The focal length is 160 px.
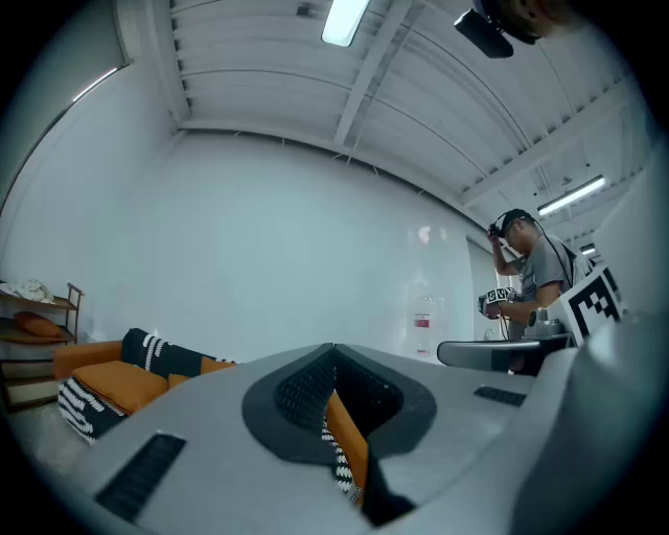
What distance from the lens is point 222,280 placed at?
1.004 m

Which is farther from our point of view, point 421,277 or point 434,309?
point 421,277

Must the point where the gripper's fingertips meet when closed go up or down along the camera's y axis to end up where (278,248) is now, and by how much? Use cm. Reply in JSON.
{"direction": "up", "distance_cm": 20.5}

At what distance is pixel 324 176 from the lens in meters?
1.515

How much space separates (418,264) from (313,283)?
1.151m

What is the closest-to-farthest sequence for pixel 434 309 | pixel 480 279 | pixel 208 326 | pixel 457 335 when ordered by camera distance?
1. pixel 208 326
2. pixel 434 309
3. pixel 457 335
4. pixel 480 279

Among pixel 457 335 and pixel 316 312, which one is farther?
pixel 457 335

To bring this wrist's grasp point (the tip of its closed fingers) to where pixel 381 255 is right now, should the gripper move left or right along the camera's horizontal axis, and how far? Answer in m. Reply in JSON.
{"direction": "right", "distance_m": 0.427}

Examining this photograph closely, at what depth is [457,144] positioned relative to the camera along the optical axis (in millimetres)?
1259

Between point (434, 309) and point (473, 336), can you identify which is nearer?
point (434, 309)

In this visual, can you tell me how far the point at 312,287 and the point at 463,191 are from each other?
2579 millimetres

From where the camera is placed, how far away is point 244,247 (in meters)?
1.112

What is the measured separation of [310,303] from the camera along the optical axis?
1167 millimetres

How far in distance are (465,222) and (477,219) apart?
0.682 feet

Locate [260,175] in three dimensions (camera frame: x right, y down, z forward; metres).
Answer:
(-0.712, -0.884, 1.301)

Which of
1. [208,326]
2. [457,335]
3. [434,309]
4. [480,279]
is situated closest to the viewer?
[208,326]

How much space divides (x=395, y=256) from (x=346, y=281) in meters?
0.604

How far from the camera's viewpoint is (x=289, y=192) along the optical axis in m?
1.345

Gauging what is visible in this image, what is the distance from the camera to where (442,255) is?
1.770 metres

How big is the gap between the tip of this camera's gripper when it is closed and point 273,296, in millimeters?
1099

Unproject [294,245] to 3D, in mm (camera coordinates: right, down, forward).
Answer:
(-332, -181, 1242)

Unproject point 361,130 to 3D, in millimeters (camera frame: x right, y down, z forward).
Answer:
(276, -1478, 1370)

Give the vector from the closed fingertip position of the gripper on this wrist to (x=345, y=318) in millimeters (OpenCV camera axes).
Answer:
(72, 351, 1110)

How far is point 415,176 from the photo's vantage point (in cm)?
171.2

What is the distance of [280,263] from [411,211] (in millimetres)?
1627

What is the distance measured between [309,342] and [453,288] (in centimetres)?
178.1

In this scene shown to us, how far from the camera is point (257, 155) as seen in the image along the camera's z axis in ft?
4.408
